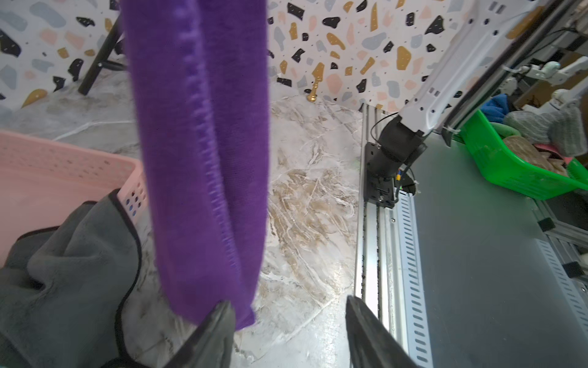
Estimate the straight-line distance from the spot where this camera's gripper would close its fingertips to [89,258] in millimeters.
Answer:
225

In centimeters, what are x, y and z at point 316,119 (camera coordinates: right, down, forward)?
(7.6, -19.7, 61.7)

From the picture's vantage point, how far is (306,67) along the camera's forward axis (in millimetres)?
648

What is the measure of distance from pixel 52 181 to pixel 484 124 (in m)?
0.959

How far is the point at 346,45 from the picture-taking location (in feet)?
1.945

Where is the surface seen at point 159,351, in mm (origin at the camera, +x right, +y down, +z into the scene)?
(-160, 184, 250)

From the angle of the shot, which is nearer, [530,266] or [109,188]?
[109,188]

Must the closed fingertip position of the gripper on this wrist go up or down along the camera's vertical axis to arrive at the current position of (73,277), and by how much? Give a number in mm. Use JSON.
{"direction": "down", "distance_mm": 21}

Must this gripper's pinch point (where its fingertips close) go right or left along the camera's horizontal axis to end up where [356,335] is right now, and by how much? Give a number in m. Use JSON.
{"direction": "right", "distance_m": 0.025}

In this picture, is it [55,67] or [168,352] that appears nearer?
[168,352]

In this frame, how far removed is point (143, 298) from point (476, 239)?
25.79 inches

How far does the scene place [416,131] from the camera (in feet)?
1.308

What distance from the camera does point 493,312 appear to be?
0.377m

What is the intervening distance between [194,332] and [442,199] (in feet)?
2.049

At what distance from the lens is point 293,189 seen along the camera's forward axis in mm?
447

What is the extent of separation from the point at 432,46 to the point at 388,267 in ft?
1.892

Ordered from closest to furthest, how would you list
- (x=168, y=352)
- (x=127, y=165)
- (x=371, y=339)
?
(x=371, y=339) < (x=168, y=352) < (x=127, y=165)

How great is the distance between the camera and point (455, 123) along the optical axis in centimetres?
62.0

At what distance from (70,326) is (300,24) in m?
0.702

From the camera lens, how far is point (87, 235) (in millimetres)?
219

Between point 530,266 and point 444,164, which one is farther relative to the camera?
point 444,164

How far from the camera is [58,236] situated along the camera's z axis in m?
0.243

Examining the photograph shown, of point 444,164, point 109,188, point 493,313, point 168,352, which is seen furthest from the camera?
point 444,164

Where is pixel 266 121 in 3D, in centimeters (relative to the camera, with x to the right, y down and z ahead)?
(-1.1, -3.0, 9.7)

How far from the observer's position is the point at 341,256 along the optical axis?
0.381m

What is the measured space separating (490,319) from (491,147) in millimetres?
407

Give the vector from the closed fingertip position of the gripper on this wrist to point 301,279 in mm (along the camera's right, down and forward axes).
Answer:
(18, 88, 246)
